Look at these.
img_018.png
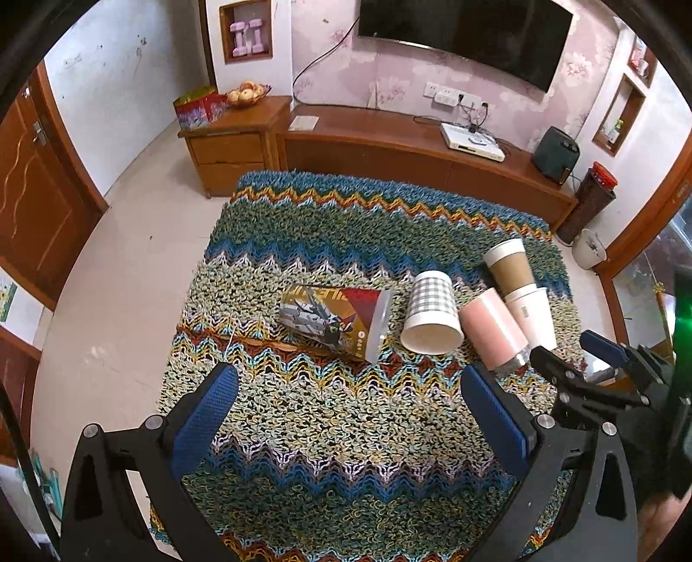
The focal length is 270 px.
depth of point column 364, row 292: 10.6 inches.
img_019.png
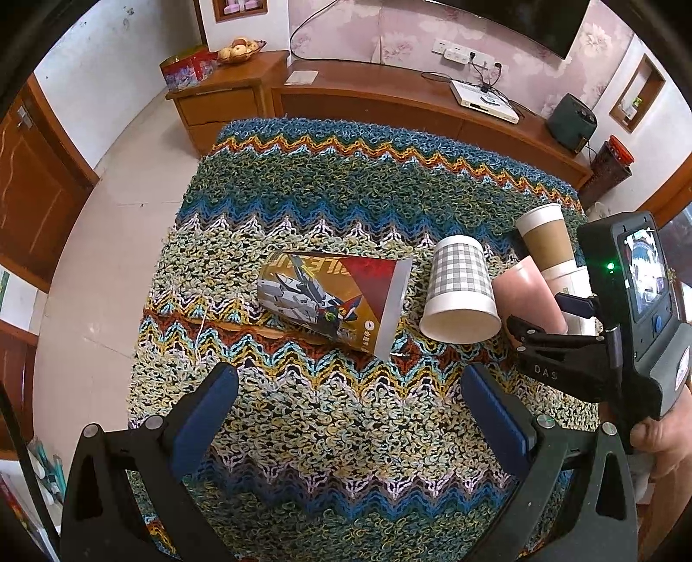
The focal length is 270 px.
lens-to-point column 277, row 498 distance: 7.2 inches.
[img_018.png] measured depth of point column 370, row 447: 10.0 inches.
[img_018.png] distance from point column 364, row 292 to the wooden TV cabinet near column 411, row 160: 42.6 inches.
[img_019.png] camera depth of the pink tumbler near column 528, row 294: 8.1 inches.
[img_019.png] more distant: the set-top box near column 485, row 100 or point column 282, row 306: The set-top box near column 485, row 100.
